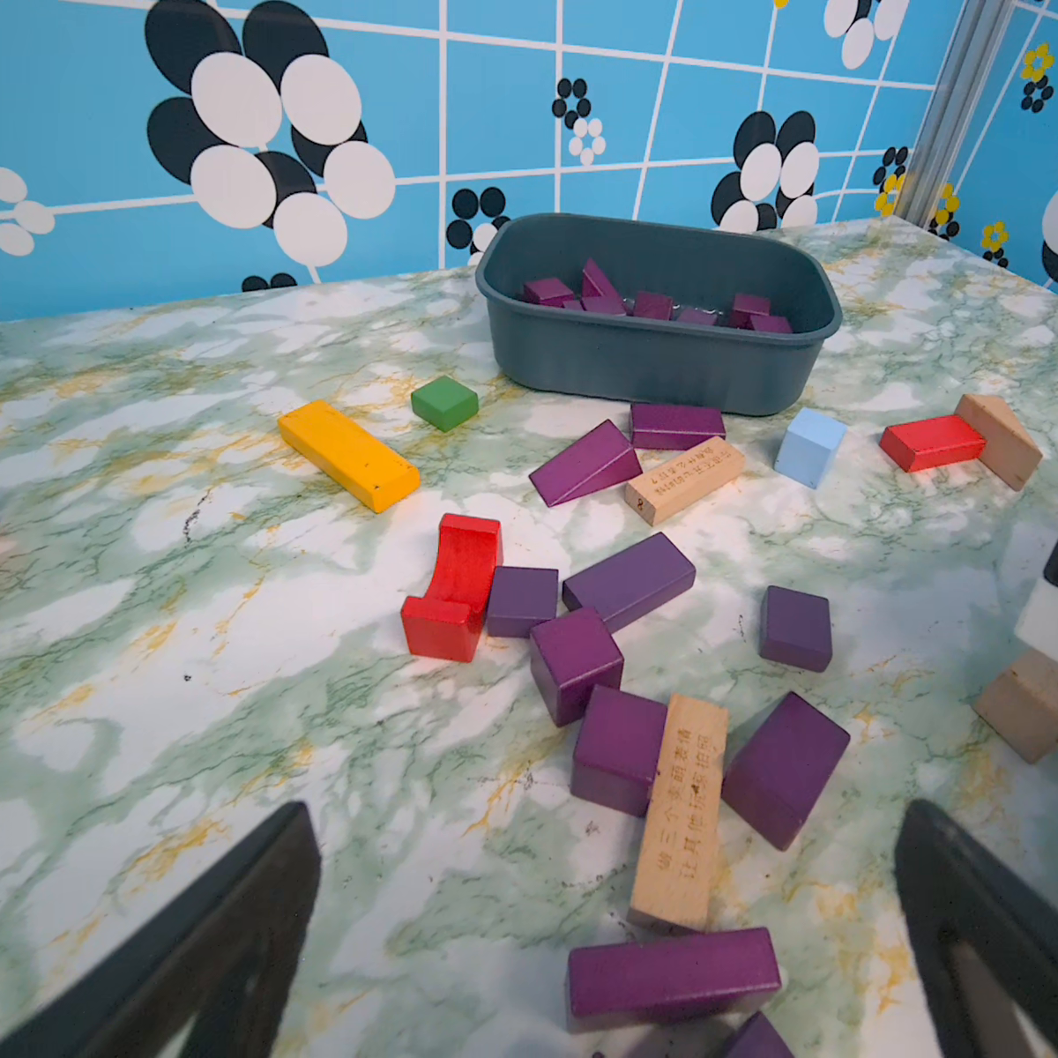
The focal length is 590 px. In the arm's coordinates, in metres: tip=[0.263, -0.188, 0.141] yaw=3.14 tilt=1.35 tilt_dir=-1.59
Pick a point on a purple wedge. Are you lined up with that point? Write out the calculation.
Purple wedge: at (585, 464)
Where the gripper would land, going straight down: (564, 1010)
Error right in the image ≈ 0.004 m
Error up in the image ≈ 0.236 m
Image right, in the arm's axes = (cos(yaw), sin(yaw)) = (cos(3.14), sin(3.14)) = (-1.000, 0.002)
Image up, in the arm's axes = (-sin(yaw), cos(yaw)) = (-0.002, -1.000)
Move = error right × image right + error up × image up = 0.004 × (-1.000, 0.002) + 0.236 × (-0.002, -1.000) = (-0.004, -0.236) m
Target = tip + move = (0.263, -0.188) + (-0.004, -0.236) = (0.259, -0.424) m
Distance to move = √((-0.004)² + (-0.236)²) = 0.236 m
Lined up (within 0.02 m)? 0.236 ≥ 0.02, so no
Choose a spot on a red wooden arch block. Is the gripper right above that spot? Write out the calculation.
Red wooden arch block: at (452, 585)
Where the gripper would land, going straight down: (564, 1010)
Error right in the image ≈ -0.057 m
Error up in the image ≈ 0.147 m
Image right, in the arm's axes = (cos(yaw), sin(yaw)) = (cos(3.14), sin(3.14)) = (-1.000, 0.002)
Image up, in the arm's axes = (-sin(yaw), cos(yaw)) = (-0.002, -1.000)
Move = error right × image right + error up × image up = -0.057 × (-1.000, 0.002) + 0.147 × (-0.002, -1.000) = (0.057, -0.147) m
Target = tip + move = (0.263, -0.188) + (0.057, -0.147) = (0.320, -0.335) m
Distance to move = √(0.057² + (-0.147)²) = 0.158 m
Lined up (within 0.02 m)? 0.158 ≥ 0.02, so no
